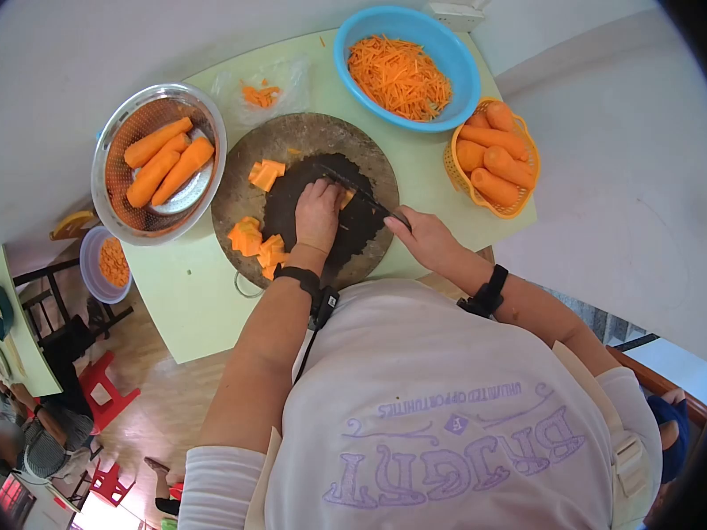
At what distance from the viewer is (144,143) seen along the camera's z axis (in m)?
0.37

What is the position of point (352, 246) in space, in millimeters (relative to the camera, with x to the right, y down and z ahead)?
(-2, -33, 496)

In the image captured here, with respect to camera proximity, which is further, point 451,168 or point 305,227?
point 451,168

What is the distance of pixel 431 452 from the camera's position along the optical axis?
5.71 inches

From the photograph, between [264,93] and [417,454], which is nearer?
[417,454]

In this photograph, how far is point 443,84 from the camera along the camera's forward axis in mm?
459

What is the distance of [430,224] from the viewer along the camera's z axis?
38.4 centimetres

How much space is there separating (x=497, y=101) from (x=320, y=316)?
21.45 inches

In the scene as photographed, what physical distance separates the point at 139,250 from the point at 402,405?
0.58 metres

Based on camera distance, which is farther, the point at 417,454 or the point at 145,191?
the point at 145,191

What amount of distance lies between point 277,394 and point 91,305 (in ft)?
5.00

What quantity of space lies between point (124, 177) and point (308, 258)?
434 millimetres

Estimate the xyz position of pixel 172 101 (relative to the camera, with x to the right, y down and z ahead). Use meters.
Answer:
(-0.331, -0.306, 0.350)

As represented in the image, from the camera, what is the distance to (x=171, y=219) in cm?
44.6

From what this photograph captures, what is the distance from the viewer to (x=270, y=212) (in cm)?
45.9

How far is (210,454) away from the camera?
5.89 inches

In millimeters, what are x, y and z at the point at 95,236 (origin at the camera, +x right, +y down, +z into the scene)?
(-1001, -105, 692)

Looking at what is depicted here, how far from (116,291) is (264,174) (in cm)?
93.8

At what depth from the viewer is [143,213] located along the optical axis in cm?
41.5

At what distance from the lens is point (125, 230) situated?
0.35 meters

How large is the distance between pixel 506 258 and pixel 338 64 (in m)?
1.04
